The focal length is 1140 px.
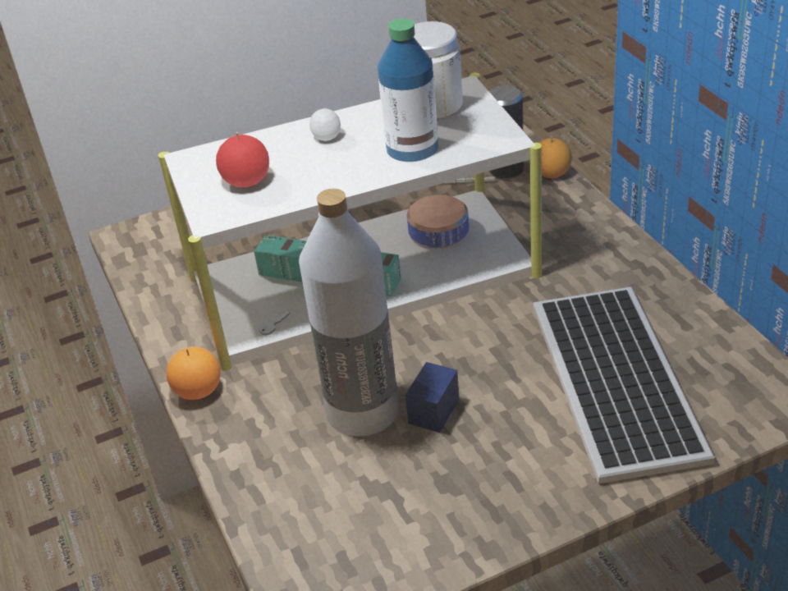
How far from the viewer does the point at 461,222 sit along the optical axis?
5.094 ft

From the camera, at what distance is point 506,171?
1695 mm

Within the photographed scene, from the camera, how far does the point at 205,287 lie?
1.352 metres

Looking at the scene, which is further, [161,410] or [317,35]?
[161,410]

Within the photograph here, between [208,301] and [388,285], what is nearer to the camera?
[208,301]

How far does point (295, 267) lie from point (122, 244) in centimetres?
30.5

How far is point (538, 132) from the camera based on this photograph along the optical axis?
3.463 m

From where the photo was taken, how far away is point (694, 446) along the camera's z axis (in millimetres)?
1255

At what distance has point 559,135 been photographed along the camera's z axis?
11.295 ft

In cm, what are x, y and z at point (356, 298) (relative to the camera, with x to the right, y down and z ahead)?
(-3.9, 0.3, 120.2)

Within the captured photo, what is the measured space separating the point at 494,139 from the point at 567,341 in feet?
0.869

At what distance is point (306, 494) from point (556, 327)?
1.252ft

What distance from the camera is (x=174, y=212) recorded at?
150.8 centimetres

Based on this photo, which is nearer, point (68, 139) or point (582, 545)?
point (582, 545)

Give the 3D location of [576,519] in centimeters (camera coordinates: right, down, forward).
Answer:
(19.4, 23.8, 121.5)

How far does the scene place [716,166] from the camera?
70.77 inches

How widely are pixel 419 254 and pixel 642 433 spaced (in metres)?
0.426
